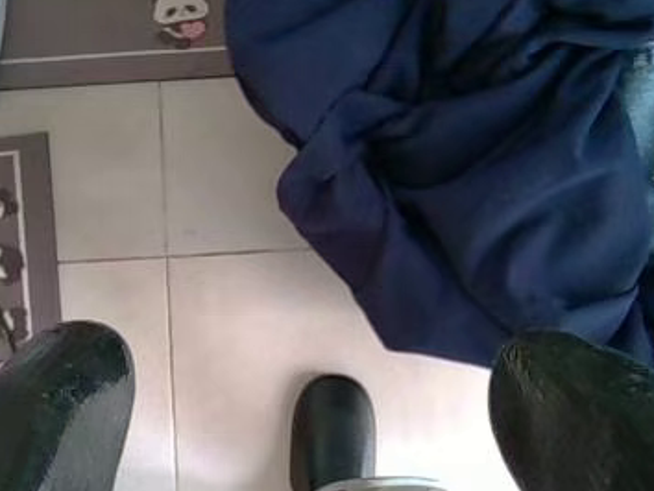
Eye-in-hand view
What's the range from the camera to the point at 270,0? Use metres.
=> Estimated at 0.358 metres.
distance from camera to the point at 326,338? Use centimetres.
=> I'd estimate 66.9 centimetres.
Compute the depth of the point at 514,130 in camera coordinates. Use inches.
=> About 13.4 inches from the camera.
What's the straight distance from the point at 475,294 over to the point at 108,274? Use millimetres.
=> Best guess: 414 millimetres.
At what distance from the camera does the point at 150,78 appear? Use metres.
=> 0.696 metres from the camera.
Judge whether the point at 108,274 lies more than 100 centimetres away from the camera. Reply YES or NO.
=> NO
